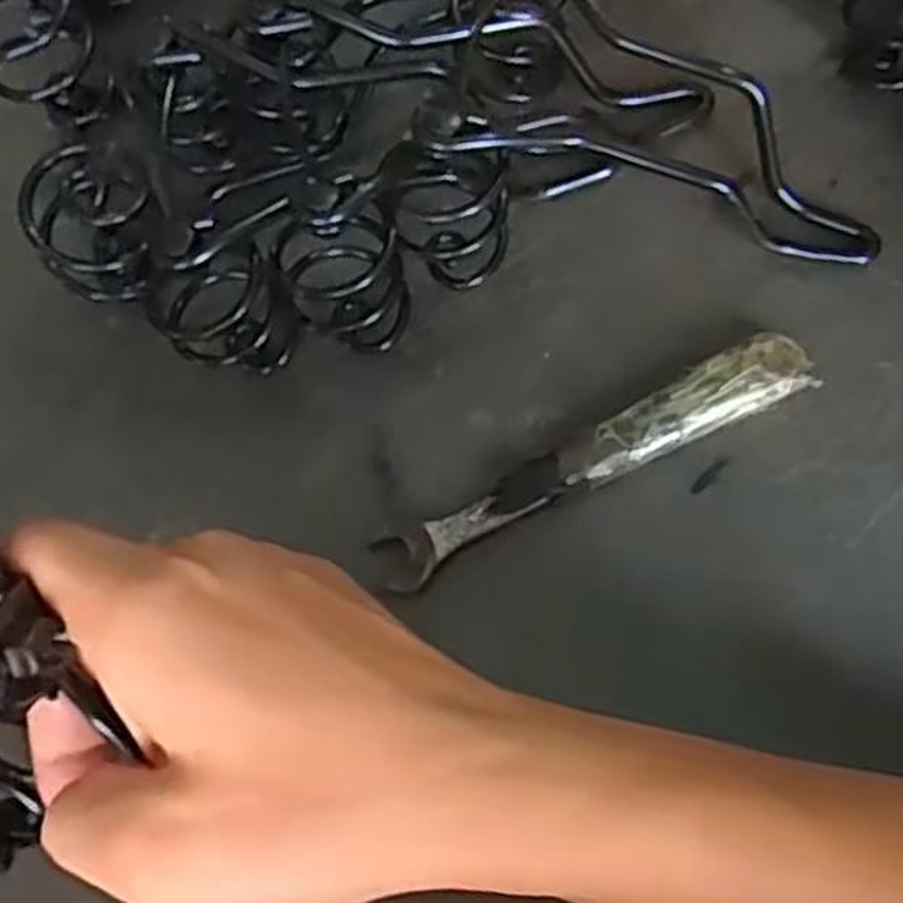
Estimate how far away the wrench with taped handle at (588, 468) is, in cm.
35.8
